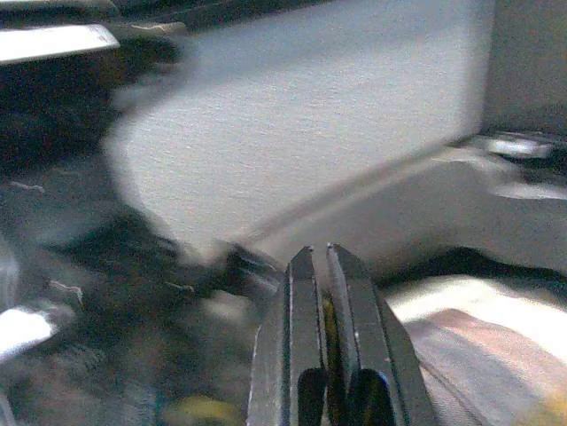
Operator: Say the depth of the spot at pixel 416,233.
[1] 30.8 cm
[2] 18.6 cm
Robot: 1
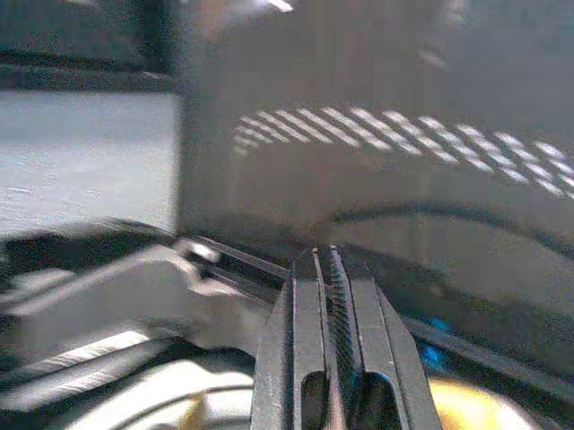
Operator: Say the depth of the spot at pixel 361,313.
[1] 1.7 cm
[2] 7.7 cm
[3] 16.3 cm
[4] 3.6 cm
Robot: 2
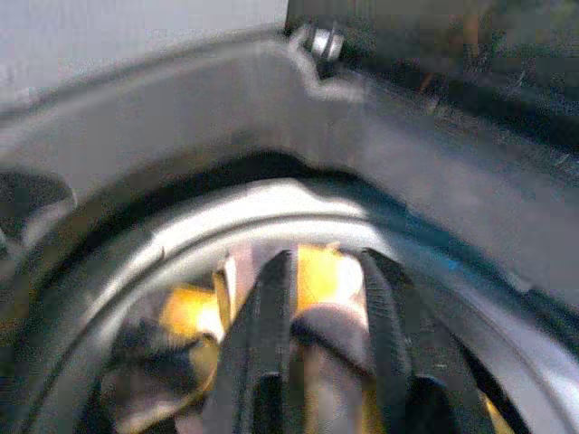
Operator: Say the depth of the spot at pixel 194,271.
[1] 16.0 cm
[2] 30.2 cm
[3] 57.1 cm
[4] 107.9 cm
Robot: 2
